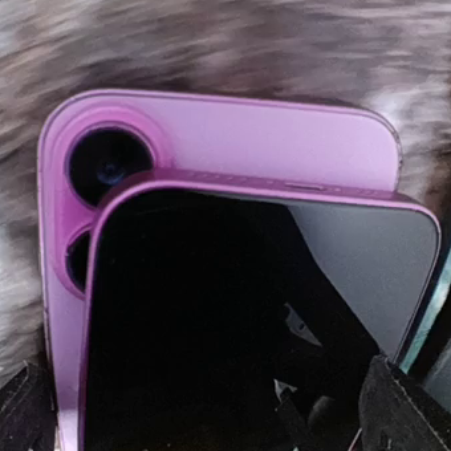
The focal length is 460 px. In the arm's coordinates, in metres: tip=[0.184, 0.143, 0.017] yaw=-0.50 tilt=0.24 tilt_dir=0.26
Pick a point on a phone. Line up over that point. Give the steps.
Phone: at (247, 297)
Where the gripper would land: (208, 393)
Gap right in the picture ≈ 0.007 m
Gap up in the picture ≈ 0.029 m
Picture right, in the arm's axes = (cos(yaw), sin(yaw)) = (cos(-0.50), sin(-0.50)) = (0.878, -0.479)
Picture up, in the arm's axes = (-sin(yaw), cos(yaw)) = (0.479, 0.878)
Move = gap right × picture right + gap up × picture up = 0.007 × (0.878, -0.479) + 0.029 × (0.479, 0.878) = (0.020, 0.022) m
Target = tip + move = (0.184, 0.143) + (0.020, 0.022) = (0.204, 0.165) m
Length of the move = √(0.020² + 0.022²) = 0.030 m
Lined up before the move (within 0.02 m)? 0.030 ≥ 0.02, so no
